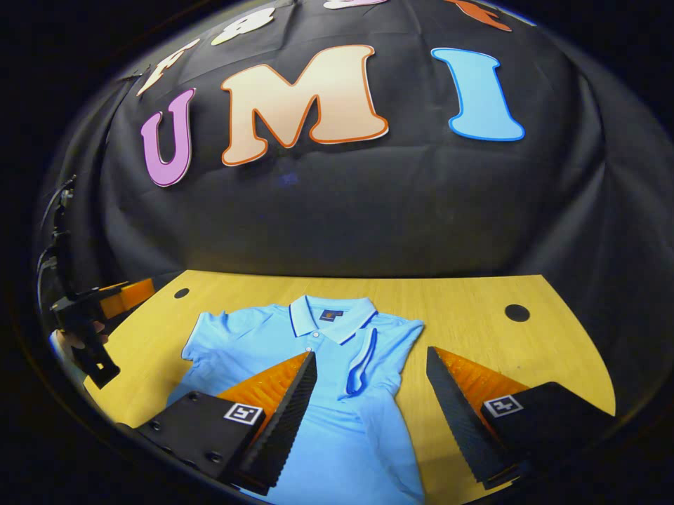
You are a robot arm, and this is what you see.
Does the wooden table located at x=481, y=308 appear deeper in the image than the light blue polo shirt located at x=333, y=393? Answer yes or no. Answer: yes
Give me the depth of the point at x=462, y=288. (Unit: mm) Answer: 405 mm
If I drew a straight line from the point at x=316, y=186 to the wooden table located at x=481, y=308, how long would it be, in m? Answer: 0.412 m
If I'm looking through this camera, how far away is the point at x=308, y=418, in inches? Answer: 8.2 in
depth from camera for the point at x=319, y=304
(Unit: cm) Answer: 42.8 cm
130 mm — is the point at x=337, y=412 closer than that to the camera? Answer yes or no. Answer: no
